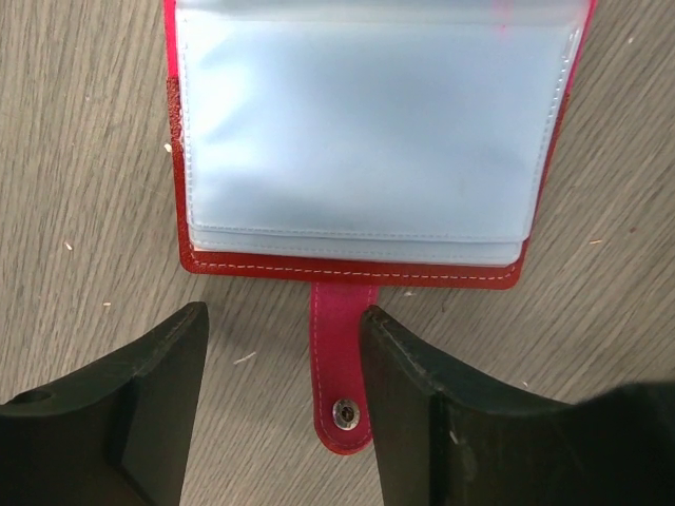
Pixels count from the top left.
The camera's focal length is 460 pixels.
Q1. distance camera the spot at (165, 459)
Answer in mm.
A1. 95 mm.

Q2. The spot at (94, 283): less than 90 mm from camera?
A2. No.

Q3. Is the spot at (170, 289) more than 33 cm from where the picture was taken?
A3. No.

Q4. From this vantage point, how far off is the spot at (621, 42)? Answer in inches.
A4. 4.8 in.

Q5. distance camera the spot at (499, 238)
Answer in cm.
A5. 13.0 cm.

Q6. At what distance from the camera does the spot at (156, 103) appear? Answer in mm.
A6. 123 mm.

